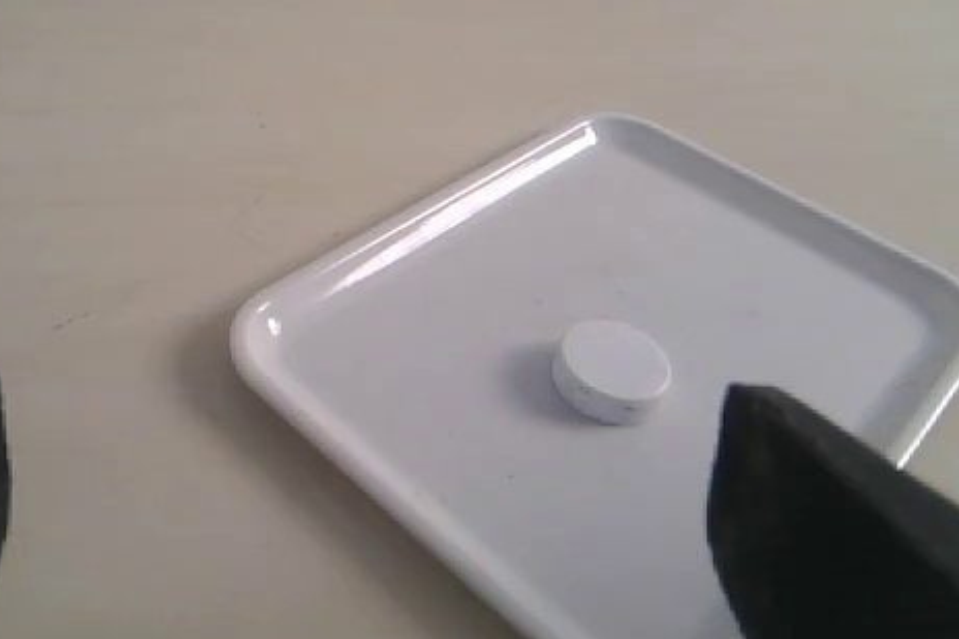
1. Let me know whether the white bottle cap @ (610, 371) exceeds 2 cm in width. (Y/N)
Y
